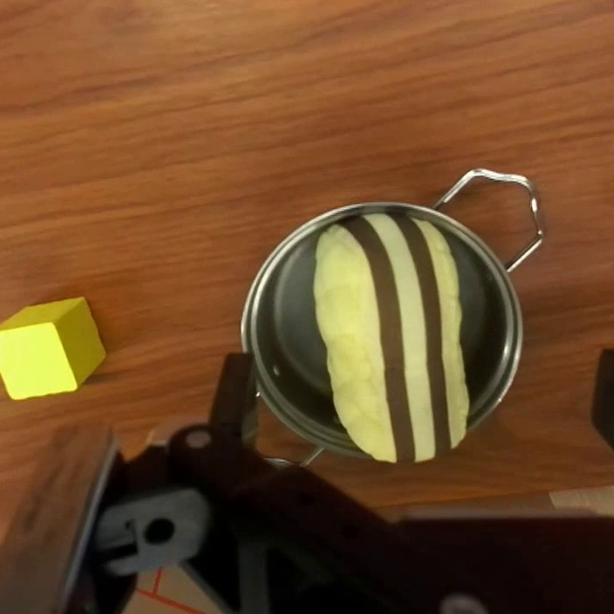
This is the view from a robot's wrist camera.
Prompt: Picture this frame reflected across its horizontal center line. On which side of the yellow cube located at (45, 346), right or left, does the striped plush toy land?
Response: Right

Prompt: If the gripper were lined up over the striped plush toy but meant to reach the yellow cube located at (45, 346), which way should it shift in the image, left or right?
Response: Left

